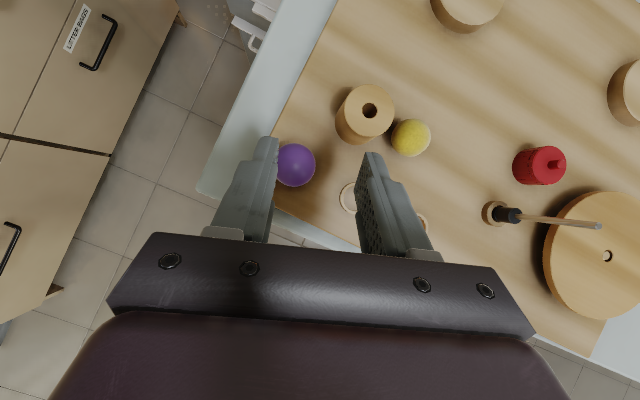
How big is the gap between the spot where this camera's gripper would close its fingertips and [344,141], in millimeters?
80

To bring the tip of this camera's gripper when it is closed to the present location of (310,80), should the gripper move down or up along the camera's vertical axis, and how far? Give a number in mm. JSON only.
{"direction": "up", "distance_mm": 81}

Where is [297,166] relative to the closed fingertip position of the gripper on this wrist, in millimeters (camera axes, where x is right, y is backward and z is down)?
(-16, -33, -4)

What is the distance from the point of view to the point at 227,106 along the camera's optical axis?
1.00 metres

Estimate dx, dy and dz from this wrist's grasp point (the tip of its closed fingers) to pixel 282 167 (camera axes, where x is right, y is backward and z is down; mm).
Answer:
(-27, -34, -3)

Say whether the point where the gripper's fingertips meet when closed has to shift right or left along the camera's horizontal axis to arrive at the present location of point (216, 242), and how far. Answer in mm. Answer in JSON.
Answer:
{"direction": "left", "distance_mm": 25}

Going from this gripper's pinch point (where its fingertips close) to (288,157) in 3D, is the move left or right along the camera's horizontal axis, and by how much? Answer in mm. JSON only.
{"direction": "left", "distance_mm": 22}

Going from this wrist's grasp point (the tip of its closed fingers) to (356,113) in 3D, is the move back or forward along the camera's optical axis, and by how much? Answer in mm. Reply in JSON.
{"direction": "forward", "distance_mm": 34}

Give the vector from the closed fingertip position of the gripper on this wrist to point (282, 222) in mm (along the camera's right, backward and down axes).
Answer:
(-33, -76, 40)

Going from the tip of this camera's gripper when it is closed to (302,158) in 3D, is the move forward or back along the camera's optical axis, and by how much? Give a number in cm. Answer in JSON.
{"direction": "forward", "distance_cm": 3.5}

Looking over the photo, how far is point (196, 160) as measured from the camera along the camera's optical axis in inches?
39.07

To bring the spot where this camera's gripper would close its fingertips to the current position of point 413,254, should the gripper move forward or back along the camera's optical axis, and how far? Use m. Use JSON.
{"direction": "back", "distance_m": 0.067}

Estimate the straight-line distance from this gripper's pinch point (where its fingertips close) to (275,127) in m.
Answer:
0.08

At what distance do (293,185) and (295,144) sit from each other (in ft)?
0.10

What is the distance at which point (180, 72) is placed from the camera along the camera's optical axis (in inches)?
38.23

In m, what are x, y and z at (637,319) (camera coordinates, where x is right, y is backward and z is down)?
(0.347, -0.281, 0.131)

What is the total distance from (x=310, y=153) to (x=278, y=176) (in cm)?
3.0

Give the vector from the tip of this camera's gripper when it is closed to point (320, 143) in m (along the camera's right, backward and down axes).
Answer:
(0.001, -0.069, -0.028)

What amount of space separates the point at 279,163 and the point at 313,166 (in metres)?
0.03

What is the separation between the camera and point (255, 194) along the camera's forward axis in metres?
0.10
